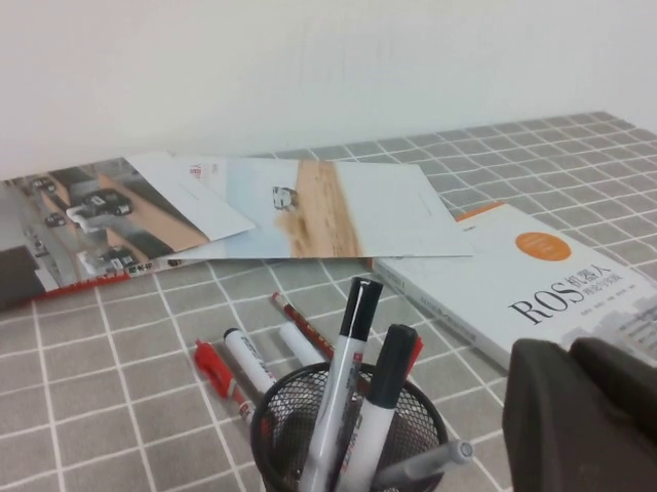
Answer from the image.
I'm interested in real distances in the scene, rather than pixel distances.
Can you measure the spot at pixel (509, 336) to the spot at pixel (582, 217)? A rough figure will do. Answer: Around 10 inches, point to point.
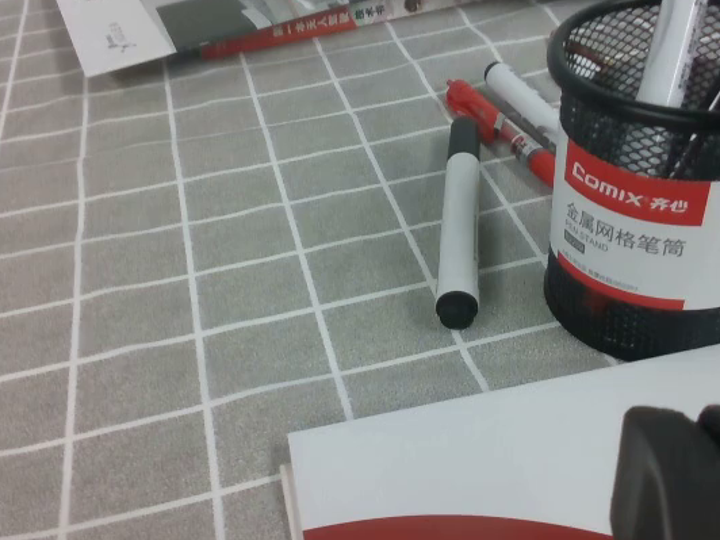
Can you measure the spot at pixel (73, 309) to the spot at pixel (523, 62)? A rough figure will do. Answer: Around 11 inches, point to point.
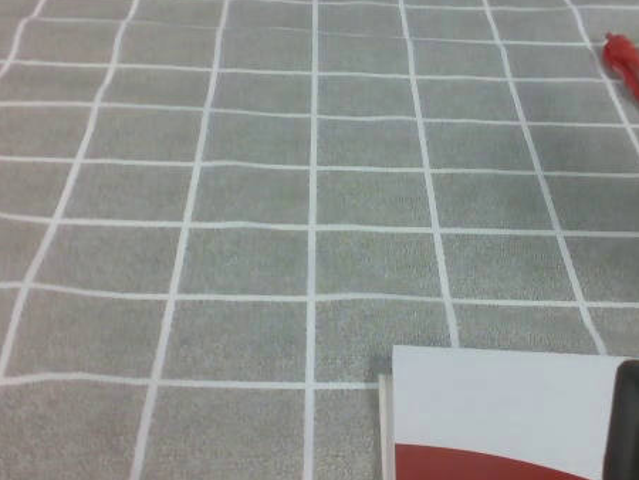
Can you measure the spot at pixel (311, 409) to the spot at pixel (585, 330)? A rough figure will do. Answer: Around 4 inches, point to point.
